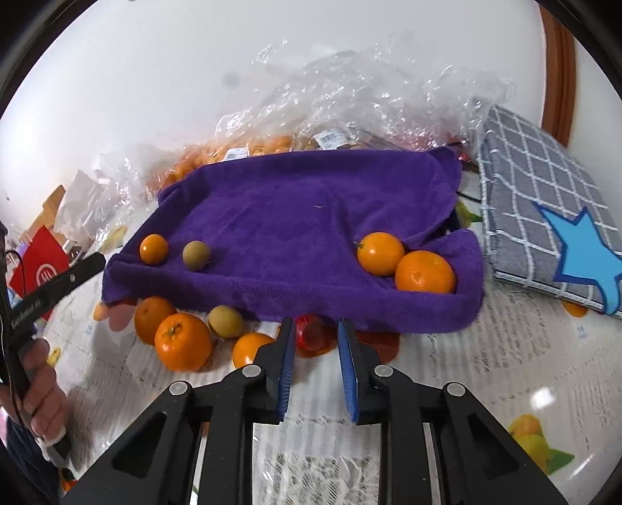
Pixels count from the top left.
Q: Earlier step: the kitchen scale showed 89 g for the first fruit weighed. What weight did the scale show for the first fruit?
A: The scale showed 89 g for the first fruit.
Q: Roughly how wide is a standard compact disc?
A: About 12 centimetres
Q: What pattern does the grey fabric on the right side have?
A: It has a grid of white lines with a blue star on it.
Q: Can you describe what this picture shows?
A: A two-jawed black gripper reaches toward a table where oranges and other small round fruits lie on and around a purple towel, with plastic bags behind it.
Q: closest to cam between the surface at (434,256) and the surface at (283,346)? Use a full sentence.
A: Of the surface at (283,346) and the surface at (434,256), the one nearer the lens is the surface at (283,346).
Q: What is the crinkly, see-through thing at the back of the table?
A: A clear plastic bag
